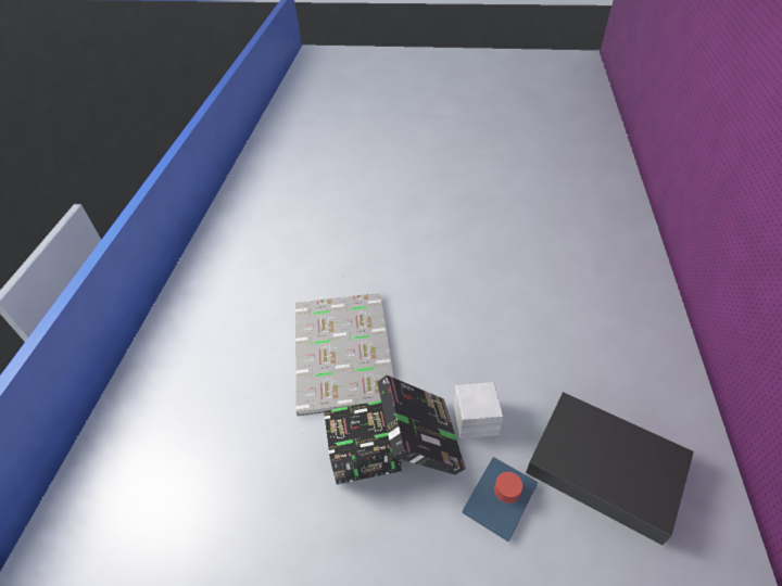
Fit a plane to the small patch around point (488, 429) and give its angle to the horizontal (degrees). 90
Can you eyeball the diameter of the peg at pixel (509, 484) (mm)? 36
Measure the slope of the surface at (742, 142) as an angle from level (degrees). 90
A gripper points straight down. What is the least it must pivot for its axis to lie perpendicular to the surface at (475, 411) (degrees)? 1
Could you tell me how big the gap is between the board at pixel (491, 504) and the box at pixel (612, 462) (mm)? 7
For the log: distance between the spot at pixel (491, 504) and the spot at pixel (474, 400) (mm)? 144
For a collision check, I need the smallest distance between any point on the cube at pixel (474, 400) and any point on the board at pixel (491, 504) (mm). 37
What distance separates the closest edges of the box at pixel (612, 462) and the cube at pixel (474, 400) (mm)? 58
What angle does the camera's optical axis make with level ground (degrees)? 47
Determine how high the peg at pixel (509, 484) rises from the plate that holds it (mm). 21
